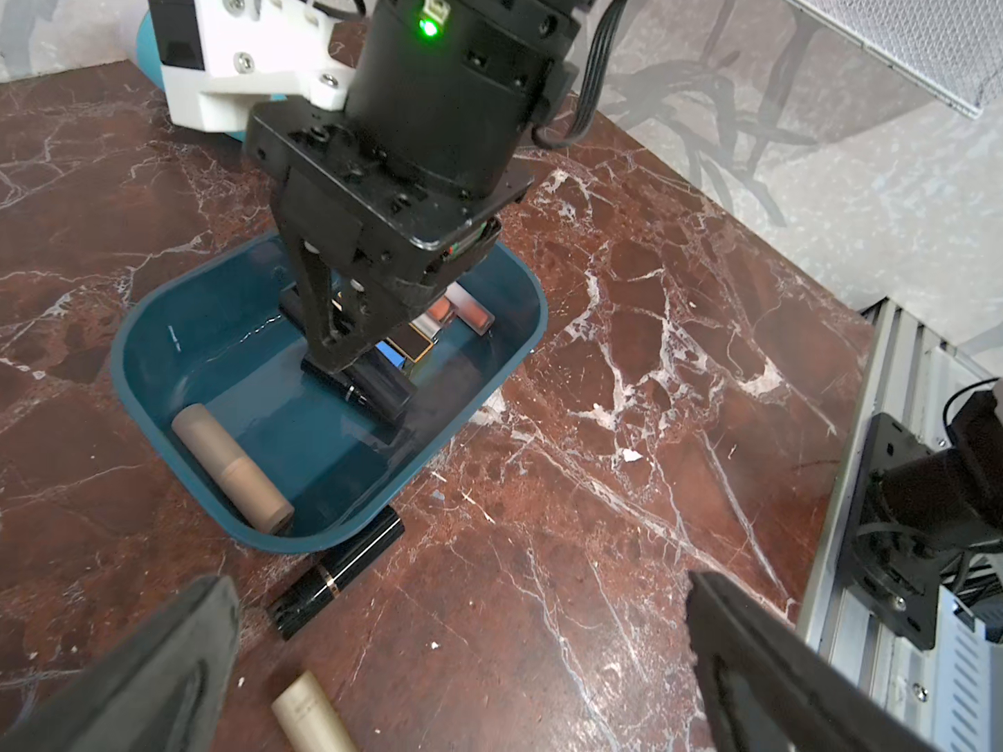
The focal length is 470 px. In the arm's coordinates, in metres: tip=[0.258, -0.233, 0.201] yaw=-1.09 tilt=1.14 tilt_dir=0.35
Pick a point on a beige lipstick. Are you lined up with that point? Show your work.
Beige lipstick: pixel (310, 712)
Where the gripper would land if it went straight down: (355, 667)
Error right in the picture: about -0.019 m
Error up in the picture: about -0.017 m
Picture right, in the arm's axes = (cos(yaw), sin(yaw)) = (cos(-1.09), sin(-1.09)) = (0.462, -0.887)
Picture up, in the arm's axes = (-sin(yaw), cos(yaw)) = (0.887, 0.462)
Move = error right * picture right + error up * picture up = -0.019 * (0.462, -0.887) + (-0.017) * (0.887, 0.462) = (-0.024, 0.009) m
New position = tip + move = (0.258, -0.233) + (-0.024, 0.009) = (0.234, -0.224) m
Length of the move = sqrt((-0.024)^2 + 0.009^2) = 0.026 m
Lined up (within 0.02 m)? 0.026 >= 0.02, so no
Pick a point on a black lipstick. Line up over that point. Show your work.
Black lipstick: pixel (336, 580)
Where the gripper would land if it went straight down: (355, 667)
Error right in the picture: about -0.015 m
Error up in the picture: about 0.035 m
Picture right, in the arm's axes = (cos(yaw), sin(yaw)) = (cos(-1.09), sin(-1.09)) = (0.462, -0.887)
Picture up, in the arm's axes = (-sin(yaw), cos(yaw)) = (0.887, 0.462)
Move = error right * picture right + error up * picture up = -0.015 * (0.462, -0.887) + 0.035 * (0.887, 0.462) = (0.024, 0.029) m
New position = tip + move = (0.258, -0.233) + (0.024, 0.029) = (0.282, -0.204) m
Length of the move = sqrt(0.024^2 + 0.029^2) = 0.038 m
Lined up before the move (within 0.02 m)? 0.038 >= 0.02, so no
